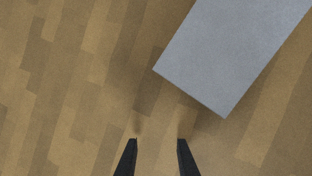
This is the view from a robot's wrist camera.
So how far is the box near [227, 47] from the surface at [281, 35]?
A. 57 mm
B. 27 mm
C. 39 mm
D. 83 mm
C. 39 mm
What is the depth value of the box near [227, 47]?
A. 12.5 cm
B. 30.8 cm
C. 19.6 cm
A. 12.5 cm
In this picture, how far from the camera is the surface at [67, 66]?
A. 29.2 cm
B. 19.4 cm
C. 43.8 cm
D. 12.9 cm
B. 19.4 cm
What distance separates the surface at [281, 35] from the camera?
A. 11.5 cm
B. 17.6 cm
A. 11.5 cm
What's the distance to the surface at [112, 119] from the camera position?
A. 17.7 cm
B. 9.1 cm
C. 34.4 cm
A. 17.7 cm
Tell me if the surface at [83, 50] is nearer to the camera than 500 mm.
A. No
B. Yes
B. Yes
